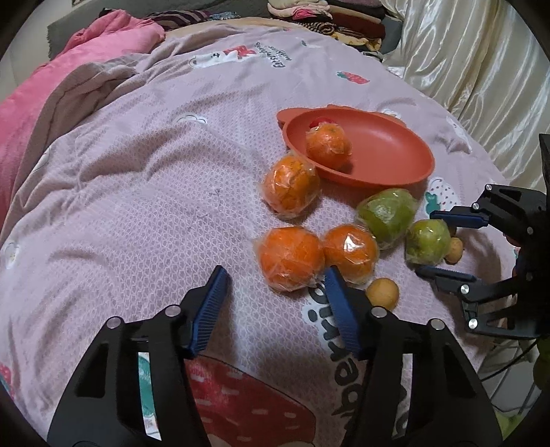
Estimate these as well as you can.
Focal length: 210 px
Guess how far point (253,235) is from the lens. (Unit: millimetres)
139
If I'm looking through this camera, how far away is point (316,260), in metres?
0.113
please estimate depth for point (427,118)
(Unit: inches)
10.3
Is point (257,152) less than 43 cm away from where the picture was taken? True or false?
True
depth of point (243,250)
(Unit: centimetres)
13.2
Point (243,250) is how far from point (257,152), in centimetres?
9.4
